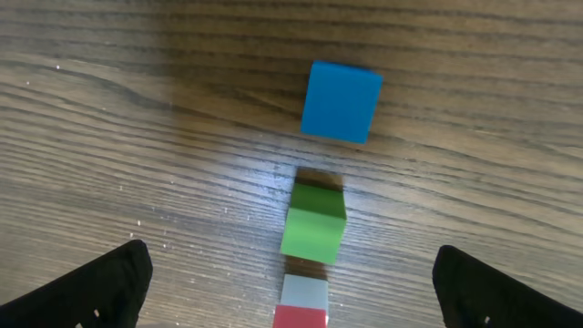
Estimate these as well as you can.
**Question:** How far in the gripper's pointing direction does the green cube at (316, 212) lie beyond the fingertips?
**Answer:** About 0.032 m.

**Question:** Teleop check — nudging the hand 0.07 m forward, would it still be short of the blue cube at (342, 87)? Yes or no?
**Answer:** no

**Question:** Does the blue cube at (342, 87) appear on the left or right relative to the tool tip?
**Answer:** The answer is right.

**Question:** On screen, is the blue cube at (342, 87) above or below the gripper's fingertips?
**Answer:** In the picture, the blue cube at (342, 87) is above the gripper's fingertips.

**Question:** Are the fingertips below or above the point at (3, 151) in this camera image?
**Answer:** In the camera image, the fingertips are below the point at (3, 151).

